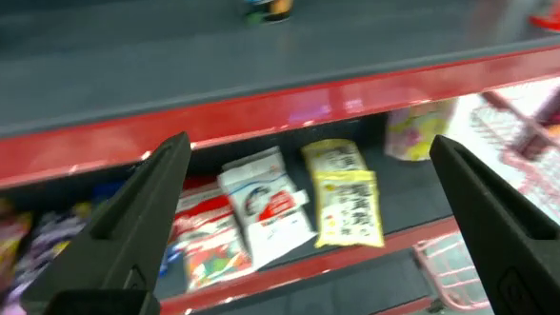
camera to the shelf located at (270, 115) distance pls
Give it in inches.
about 12.2 in

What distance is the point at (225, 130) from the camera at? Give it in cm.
about 30.6 cm

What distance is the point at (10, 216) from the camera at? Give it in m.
about 0.681 m

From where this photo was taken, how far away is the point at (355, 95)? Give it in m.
about 0.323 m

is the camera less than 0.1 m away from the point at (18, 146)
no

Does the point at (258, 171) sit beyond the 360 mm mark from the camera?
yes

